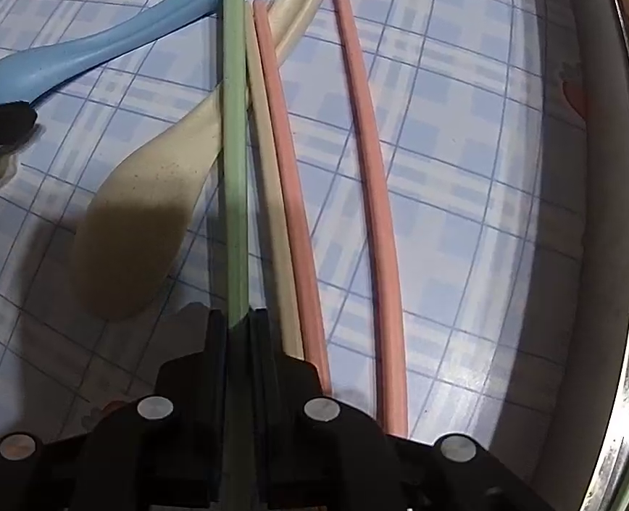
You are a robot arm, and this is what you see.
the spot at 516,278 distance from viewpoint: 13.5 cm
the spot at 484,259 depth value: 13.6 cm
relative depth the spot at 446,125 wrt the spot at 608,222: 2.8 cm
estimated depth of the spot at 62,307: 13.6 cm
closer to viewer the spot at 247,179 vs the spot at 176,440: The spot at 176,440
the spot at 176,440 to the spot at 247,179 straight line: 9.2 cm
distance the spot at 62,307 to the spot at 446,125: 14.8 cm
